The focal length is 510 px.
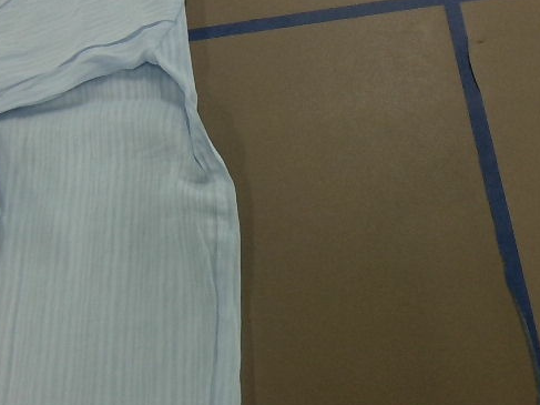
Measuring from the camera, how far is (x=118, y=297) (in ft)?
0.960

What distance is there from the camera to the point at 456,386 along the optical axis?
0.825 ft

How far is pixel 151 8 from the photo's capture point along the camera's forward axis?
365 millimetres

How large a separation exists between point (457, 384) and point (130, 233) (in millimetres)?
199

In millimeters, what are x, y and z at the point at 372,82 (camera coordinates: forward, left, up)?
(322, -64, 75)

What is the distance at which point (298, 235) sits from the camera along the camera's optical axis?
0.293 metres

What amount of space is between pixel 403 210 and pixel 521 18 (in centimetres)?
15.2

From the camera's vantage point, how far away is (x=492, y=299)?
26.4 centimetres

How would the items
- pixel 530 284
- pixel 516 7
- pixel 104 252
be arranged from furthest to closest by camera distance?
1. pixel 516 7
2. pixel 104 252
3. pixel 530 284

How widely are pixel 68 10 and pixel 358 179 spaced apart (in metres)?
0.245

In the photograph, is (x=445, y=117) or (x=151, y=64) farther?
(x=151, y=64)

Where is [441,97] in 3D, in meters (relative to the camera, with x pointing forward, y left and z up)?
(0.312, -0.105, 0.064)

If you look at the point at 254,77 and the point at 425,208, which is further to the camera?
the point at 254,77

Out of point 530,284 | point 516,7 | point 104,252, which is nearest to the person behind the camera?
point 530,284

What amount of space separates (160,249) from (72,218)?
0.197ft

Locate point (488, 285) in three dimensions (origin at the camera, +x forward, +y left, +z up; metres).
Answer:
(0.267, -0.116, -0.044)

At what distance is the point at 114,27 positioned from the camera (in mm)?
365

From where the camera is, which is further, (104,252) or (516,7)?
(516,7)

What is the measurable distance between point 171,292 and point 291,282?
0.068m

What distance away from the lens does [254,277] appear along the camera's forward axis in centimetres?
28.7

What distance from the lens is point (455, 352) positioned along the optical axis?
0.845ft

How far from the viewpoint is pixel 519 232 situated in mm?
276

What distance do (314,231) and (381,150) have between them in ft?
0.211
